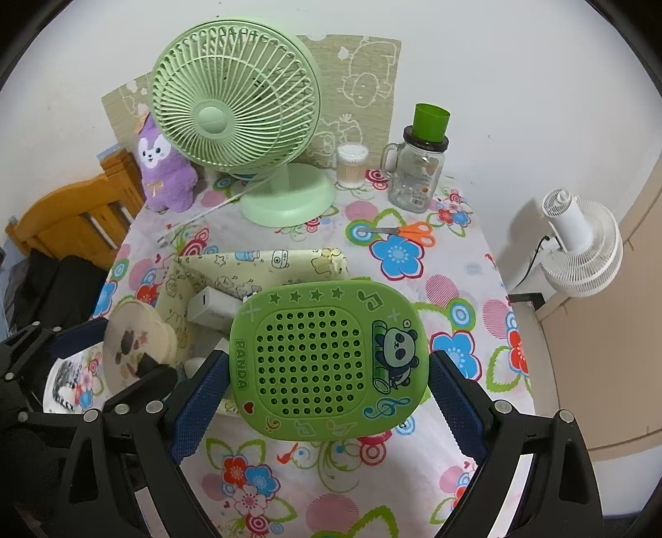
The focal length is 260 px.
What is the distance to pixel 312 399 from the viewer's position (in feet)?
0.33

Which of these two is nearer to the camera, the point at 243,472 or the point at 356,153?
the point at 243,472

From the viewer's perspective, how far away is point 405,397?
0.10 metres

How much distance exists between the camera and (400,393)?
0.332ft

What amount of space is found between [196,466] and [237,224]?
37.4 cm

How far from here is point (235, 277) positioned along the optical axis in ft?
0.88

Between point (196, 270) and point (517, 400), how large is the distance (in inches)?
17.28

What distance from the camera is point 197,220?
0.42m

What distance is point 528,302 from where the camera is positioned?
1.13 meters

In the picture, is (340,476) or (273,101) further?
(340,476)

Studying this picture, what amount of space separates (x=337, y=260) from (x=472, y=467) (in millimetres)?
292

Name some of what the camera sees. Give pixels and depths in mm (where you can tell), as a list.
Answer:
- flower-patterned cloth (396,252): 375 mm
- glass mug-jar (416,177)

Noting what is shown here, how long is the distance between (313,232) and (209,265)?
186 mm

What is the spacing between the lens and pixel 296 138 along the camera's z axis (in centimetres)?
25.1

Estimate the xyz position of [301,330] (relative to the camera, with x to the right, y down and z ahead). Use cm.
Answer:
(-1.2, 2.1, 11.0)

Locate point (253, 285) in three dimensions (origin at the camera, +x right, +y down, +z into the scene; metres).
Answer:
(-0.087, 0.003, 0.282)

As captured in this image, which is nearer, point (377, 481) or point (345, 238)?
point (377, 481)

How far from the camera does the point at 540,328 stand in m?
1.04
